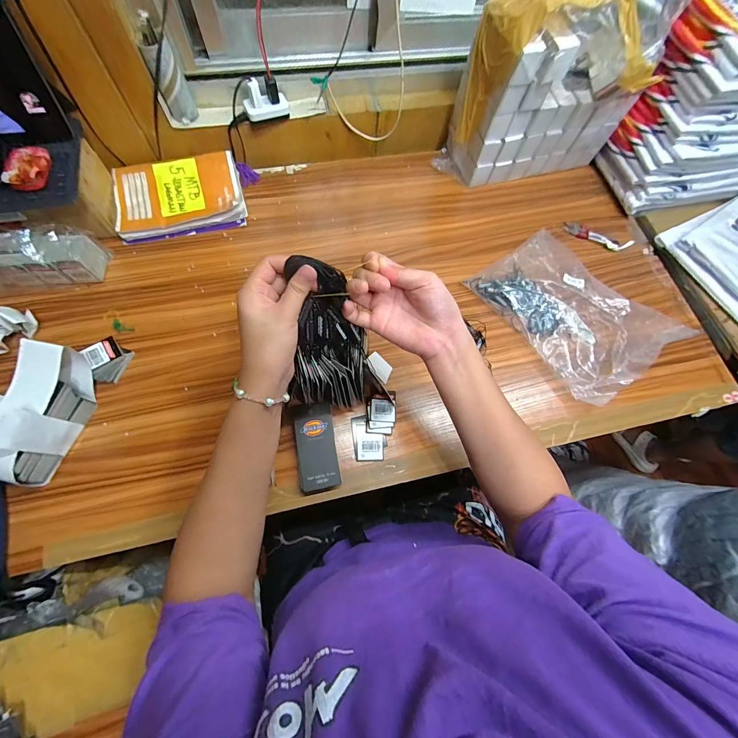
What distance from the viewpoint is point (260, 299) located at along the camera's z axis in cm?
28.5

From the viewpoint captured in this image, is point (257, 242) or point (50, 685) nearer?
point (50, 685)

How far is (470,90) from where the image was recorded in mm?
561

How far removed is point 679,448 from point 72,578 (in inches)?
73.78

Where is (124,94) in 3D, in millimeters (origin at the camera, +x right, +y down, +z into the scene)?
(-373, -419, 504)

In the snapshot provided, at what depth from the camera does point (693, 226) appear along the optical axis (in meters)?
0.58

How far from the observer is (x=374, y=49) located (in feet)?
1.88

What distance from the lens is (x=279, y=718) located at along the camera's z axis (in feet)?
0.62

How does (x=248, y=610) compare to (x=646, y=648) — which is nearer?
(x=646, y=648)

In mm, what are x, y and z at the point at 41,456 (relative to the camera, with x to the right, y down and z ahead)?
(-396, 106, 398)

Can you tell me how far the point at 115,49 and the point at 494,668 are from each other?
0.80 meters

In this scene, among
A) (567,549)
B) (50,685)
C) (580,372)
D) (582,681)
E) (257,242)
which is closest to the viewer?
(582,681)

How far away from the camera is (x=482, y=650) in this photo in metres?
0.22

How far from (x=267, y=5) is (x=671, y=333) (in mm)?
801

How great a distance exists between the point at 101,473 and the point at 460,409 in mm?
457

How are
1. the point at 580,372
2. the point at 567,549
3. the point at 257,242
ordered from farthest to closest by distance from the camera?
the point at 257,242, the point at 580,372, the point at 567,549

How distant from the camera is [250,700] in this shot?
0.697 feet

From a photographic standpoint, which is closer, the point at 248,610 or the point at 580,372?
the point at 248,610

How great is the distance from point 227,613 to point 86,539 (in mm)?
257

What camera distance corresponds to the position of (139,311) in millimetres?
511

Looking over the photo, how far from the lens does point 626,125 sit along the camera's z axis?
60.1cm

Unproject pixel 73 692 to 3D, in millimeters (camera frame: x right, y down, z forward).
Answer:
(-313, 343, 349)

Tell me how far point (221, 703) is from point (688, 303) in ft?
2.70
